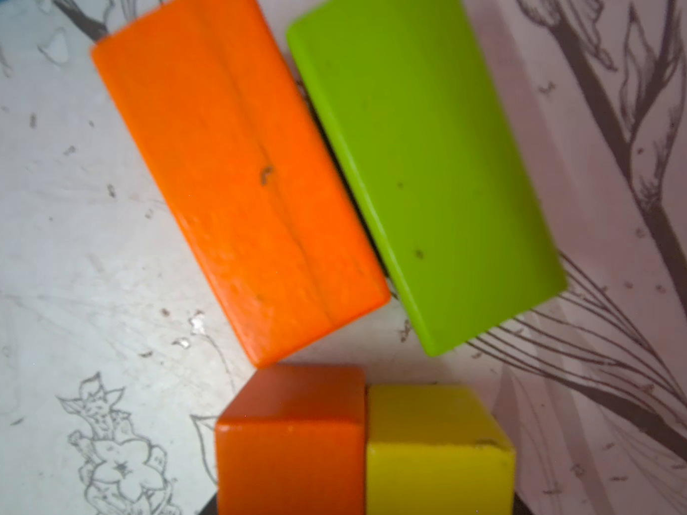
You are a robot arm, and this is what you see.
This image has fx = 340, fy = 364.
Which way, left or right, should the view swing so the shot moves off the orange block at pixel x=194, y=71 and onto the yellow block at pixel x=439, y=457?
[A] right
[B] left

[A]

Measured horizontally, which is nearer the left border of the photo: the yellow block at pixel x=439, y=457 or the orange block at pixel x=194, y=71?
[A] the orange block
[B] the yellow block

[A]

